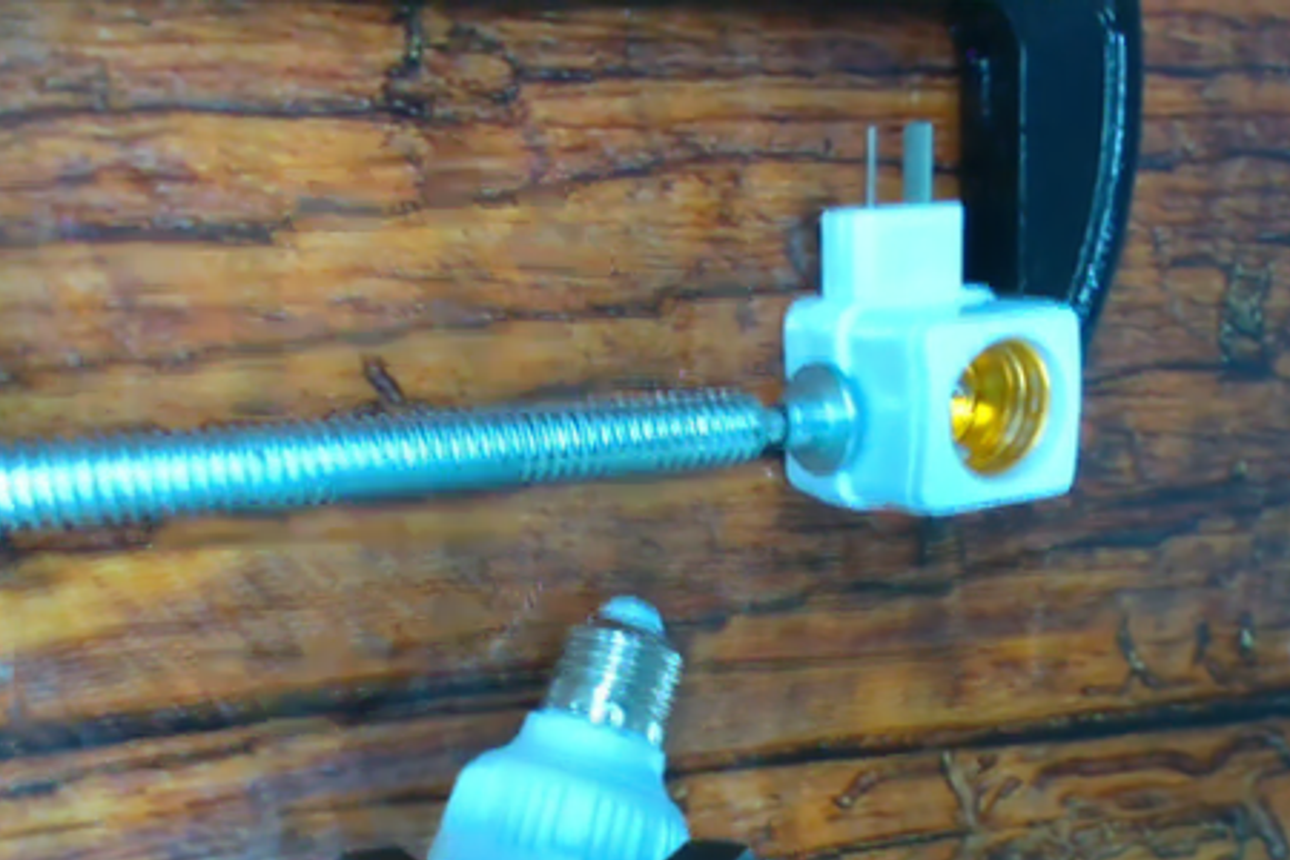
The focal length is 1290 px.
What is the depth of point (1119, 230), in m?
0.295
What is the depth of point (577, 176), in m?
0.258
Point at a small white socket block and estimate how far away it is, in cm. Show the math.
Position in the image: (898, 325)
Opposite edges: (786, 338), (1079, 338)
Size in pixels = 1079 - 786 = 293 px
Real size ≈ 5.8 cm
Depth = focal length · real size / size in pixels = 1290 · 5.8 / 293 = 25.5 cm
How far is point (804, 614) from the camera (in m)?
0.302
